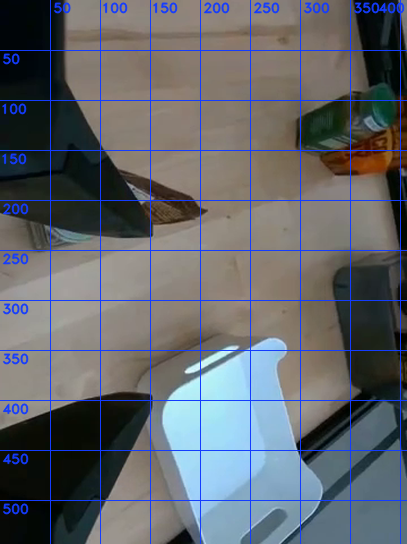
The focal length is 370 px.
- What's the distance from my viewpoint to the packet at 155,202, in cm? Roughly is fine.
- About 26 centimeters
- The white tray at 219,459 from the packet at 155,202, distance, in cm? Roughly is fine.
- About 30 centimeters
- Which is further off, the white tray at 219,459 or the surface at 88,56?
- The white tray at 219,459
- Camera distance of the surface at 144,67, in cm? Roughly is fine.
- About 36 centimeters
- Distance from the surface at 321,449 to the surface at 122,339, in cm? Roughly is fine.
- About 30 centimeters
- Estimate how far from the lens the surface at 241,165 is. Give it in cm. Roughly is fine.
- About 42 centimeters
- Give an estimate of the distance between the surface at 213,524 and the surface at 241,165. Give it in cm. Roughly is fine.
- About 39 centimeters
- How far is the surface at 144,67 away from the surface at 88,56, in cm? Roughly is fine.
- About 5 centimeters
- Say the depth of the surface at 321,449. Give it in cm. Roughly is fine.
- About 46 centimeters
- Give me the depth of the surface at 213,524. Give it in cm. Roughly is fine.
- About 37 centimeters
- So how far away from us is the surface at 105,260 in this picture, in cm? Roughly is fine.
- About 34 centimeters
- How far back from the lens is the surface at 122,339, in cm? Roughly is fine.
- About 35 centimeters
